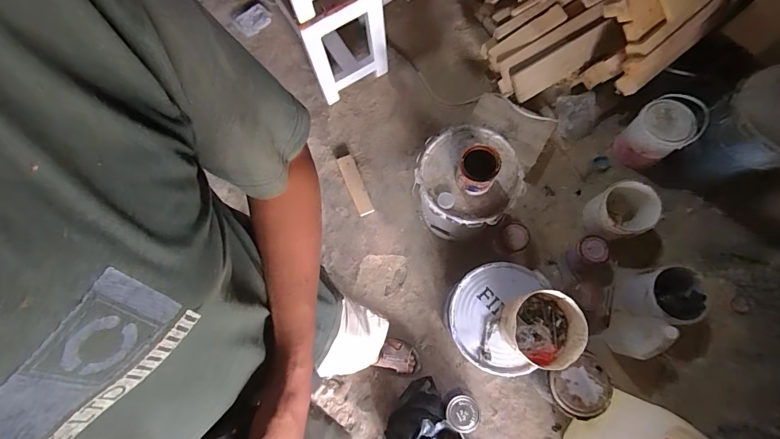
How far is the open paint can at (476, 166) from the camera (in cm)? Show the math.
Opposite edges: (477, 144), (477, 195)
Physical span ≈ 14.4 cm
Span in the image = 195 − 144 = 51 px
Focal length ≈ 380 px
Distance from the camera = focal length × physical span / span in the image = 380 × 14.4 / 51 = 107.3 cm
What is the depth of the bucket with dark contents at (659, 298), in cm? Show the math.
Opposite edges: (613, 290), (707, 297)
Physical span ≈ 31.8 cm
Span in the image = √((707 − 613)² + (297 − 290)²) = 94 px
Distance from the camera = focal length × physical span / span in the image = 380 × 31.8 / 94 = 128.6 cm
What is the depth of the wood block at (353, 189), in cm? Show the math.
Opposite edges: (343, 156), (367, 215)
Physical span ≈ 25.6 cm
Span in the image = √((367 − 343)² + (215 − 156)²) = 64 px
Distance from the camera = focal length × physical span / span in the image = 380 × 25.6 / 64 = 152.0 cm
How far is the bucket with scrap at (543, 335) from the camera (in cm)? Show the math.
Opposite edges: (499, 330), (588, 330)
Physical span ≈ 22.5 cm
Span in the image = 588 − 499 = 89 px
Distance from the camera = focal length × physical span / span in the image = 380 × 22.5 / 89 = 96.1 cm
